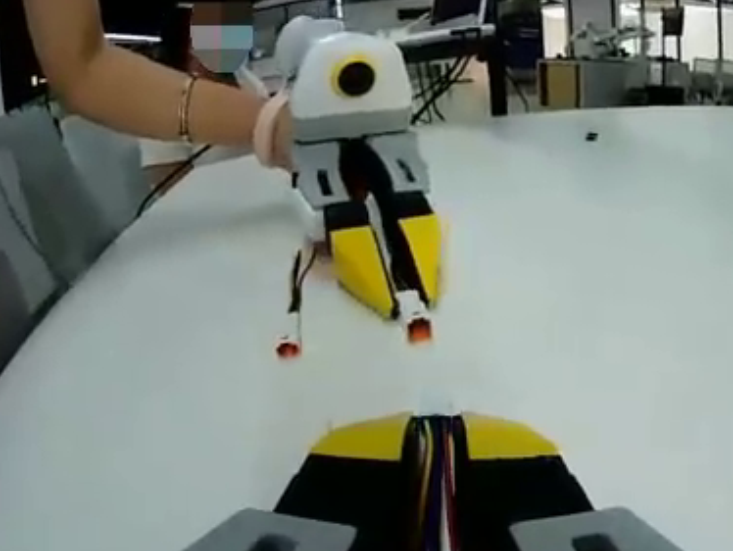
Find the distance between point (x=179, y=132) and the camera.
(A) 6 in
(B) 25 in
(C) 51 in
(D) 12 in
D
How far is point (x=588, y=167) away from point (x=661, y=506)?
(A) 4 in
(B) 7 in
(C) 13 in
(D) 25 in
C
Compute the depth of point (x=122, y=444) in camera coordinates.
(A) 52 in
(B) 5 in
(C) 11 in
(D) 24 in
B
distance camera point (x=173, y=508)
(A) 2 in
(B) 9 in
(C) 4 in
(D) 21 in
C
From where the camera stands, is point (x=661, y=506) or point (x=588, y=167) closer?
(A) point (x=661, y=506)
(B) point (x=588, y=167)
A
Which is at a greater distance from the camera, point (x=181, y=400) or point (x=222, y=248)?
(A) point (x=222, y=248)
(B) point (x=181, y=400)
A
